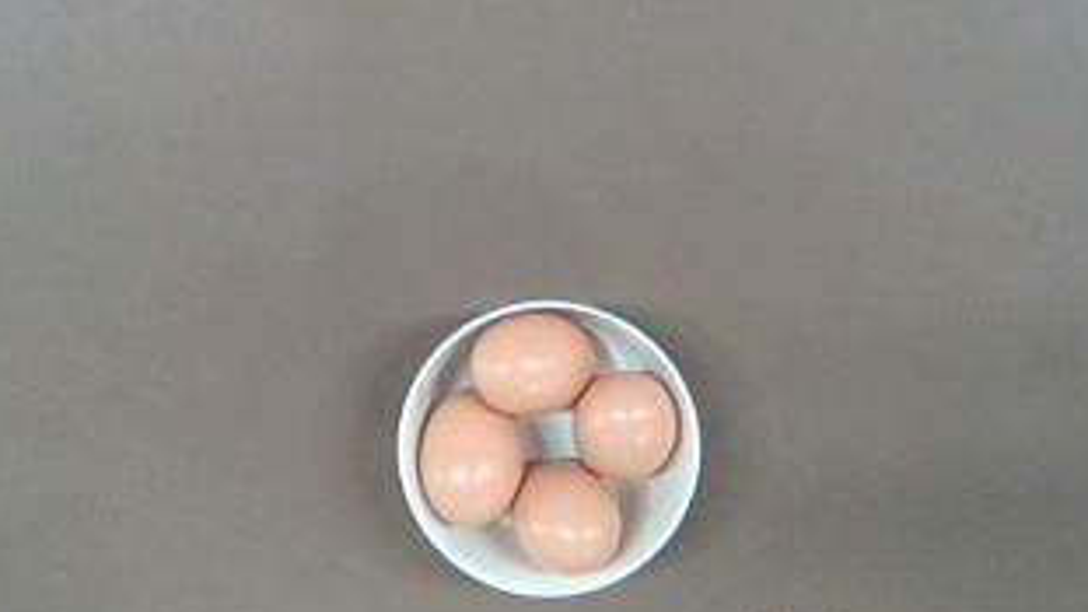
For the egg at 533,358, the width is 1.9 in.
From the lens, the bowl at 655,505 is about 21.6 in away.
